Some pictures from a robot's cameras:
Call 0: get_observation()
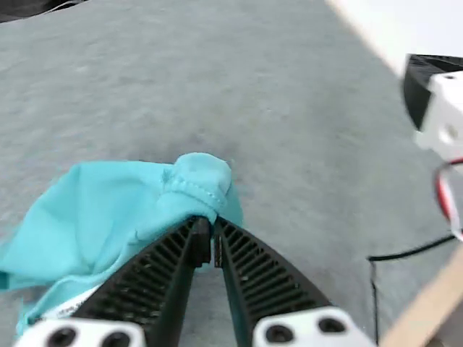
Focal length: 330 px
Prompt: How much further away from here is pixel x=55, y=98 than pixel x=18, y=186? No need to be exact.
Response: about 62 mm

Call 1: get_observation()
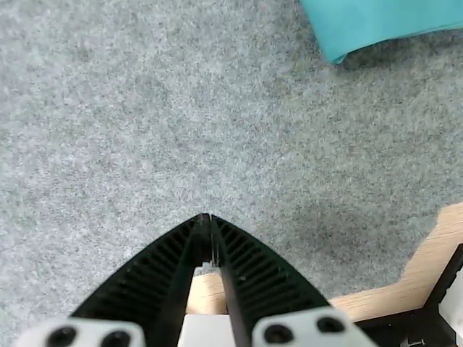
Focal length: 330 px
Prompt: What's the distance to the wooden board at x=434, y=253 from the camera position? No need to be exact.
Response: about 242 mm

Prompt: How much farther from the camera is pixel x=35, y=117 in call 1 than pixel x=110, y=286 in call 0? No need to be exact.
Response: 125 mm

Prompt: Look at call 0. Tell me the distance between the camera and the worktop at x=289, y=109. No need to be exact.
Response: about 515 mm

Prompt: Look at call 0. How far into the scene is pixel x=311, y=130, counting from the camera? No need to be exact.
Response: about 503 mm

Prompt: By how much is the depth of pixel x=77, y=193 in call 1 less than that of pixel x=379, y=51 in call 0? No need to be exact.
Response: 368 mm

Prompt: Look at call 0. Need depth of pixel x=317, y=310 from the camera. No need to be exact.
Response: about 79 mm

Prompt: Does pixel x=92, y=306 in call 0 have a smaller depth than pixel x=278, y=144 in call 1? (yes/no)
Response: yes

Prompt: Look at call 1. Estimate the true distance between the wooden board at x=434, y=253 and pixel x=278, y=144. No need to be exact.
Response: about 143 mm

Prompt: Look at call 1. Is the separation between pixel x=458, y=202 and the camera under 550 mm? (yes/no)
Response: yes

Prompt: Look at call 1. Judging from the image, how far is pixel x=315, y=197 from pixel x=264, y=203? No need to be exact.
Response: about 35 mm

